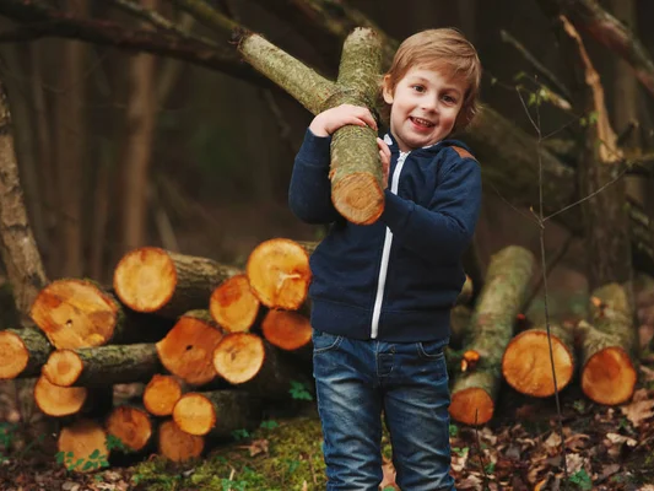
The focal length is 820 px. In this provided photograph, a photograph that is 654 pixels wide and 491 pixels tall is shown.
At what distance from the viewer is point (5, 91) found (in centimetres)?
475

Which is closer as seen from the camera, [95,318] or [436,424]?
[436,424]

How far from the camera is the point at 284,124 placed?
631 cm

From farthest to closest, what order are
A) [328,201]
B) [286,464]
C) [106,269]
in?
1. [106,269]
2. [286,464]
3. [328,201]

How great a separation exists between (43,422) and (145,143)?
4908 millimetres

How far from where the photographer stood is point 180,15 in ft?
31.0

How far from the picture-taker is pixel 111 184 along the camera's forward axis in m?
10.9

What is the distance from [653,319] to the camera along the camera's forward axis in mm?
7141

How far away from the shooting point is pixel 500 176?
560 cm

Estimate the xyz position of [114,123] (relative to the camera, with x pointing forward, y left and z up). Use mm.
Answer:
(14649, 3785, 2177)

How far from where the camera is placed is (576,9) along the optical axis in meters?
4.99

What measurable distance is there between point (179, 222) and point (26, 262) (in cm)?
1104

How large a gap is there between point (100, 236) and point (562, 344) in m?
6.62

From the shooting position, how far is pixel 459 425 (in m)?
4.35

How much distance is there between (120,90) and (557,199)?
18.7 feet

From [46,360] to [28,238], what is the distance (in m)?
0.89

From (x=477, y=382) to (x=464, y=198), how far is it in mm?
1828

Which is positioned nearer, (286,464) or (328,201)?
(328,201)

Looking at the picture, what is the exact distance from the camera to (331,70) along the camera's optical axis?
18.8 feet

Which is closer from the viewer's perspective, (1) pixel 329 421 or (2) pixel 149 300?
(1) pixel 329 421

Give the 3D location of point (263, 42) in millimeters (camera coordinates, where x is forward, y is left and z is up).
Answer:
(3608, 281, 893)

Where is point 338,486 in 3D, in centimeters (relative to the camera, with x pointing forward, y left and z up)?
(287, -4, -85)

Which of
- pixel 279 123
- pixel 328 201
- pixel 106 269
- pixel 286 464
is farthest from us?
pixel 106 269
